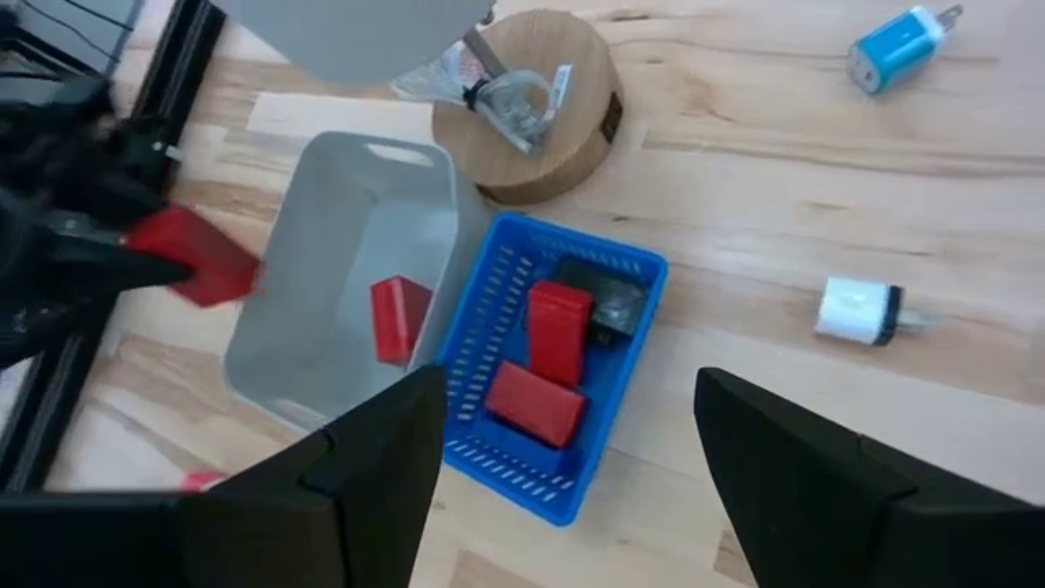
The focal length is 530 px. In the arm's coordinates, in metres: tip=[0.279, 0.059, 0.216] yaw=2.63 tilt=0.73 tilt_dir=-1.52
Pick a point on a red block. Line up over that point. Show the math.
Red block: pixel (542, 407)
Where the gripper would land: (708, 414)
Offset right in the image ≈ -0.096 m
Offset up in the image ≈ 0.003 m
Image right, in the arm's axes = (cos(yaw), sin(yaw)) = (cos(2.63), sin(2.63)) = (-0.872, 0.490)
Image up, in the arm's axes = (-sin(yaw), cos(yaw)) = (-0.490, -0.872)
Move = offset right × image right + offset up × image up = -0.096 × (-0.872, 0.490) + 0.003 × (-0.490, -0.872) = (0.082, -0.050) m
Target = tip + move = (0.279, 0.059) + (0.082, -0.050) = (0.361, 0.009) m
Length of the move = √(0.082² + (-0.050)²) = 0.096 m
Lined up to begin with (within 0.02 m)? 0.096 ≥ 0.02, so no
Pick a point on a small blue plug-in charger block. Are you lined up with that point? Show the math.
Small blue plug-in charger block: pixel (890, 54)
Where the gripper would land: (708, 414)
Offset right in the image ≈ 0.113 m
Offset up in the image ≈ 0.191 m
Image right, in the arm's axes = (cos(yaw), sin(yaw)) = (cos(2.63), sin(2.63)) = (-0.872, 0.490)
Image up, in the arm's axes = (-sin(yaw), cos(yaw)) = (-0.490, -0.872)
Move = offset right × image right + offset up × image up = 0.113 × (-0.872, 0.490) + 0.191 × (-0.490, -0.872) = (-0.192, -0.111) m
Target = tip + move = (0.279, 0.059) + (-0.192, -0.111) = (0.087, -0.052) m
Length of the move = √((-0.192)² + (-0.111)²) = 0.222 m
Lined up (within 0.02 m)? 0.222 ≥ 0.02, so no
